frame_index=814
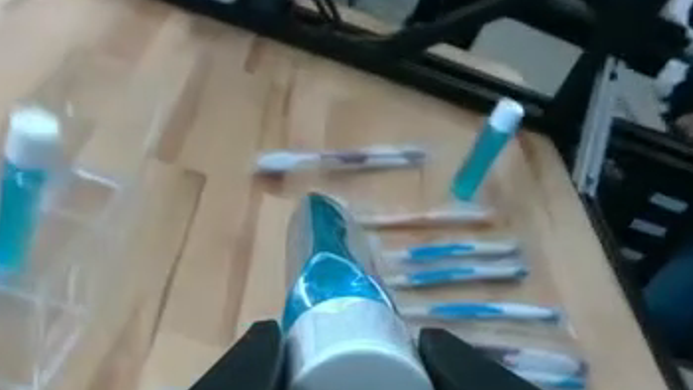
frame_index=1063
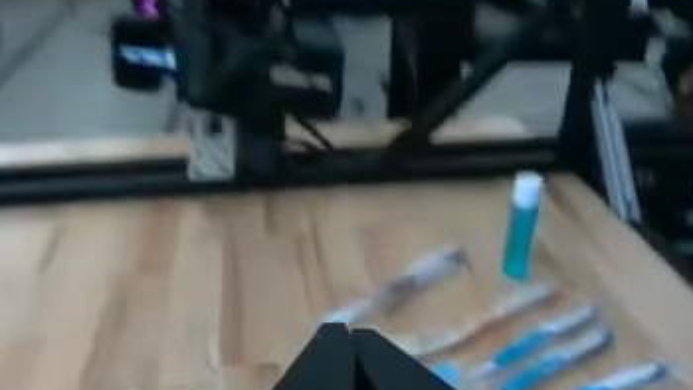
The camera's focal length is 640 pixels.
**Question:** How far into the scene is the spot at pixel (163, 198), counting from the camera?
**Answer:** 71 cm.

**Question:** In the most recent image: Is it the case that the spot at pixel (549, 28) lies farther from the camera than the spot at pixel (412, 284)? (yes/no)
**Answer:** Yes.

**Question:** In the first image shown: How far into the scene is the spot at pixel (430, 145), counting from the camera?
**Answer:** 64 cm.

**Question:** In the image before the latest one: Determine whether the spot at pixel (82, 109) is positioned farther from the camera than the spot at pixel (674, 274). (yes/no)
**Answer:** No.

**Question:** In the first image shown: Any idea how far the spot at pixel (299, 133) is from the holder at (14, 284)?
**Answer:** 29 cm.

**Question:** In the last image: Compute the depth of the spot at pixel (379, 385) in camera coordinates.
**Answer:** 8 cm.

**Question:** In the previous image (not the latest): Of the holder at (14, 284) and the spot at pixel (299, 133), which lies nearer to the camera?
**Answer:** The holder at (14, 284).

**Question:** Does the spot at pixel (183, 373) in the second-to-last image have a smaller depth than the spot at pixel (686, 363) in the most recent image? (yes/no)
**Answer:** Yes.

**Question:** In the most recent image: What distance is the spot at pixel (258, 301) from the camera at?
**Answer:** 54 cm.

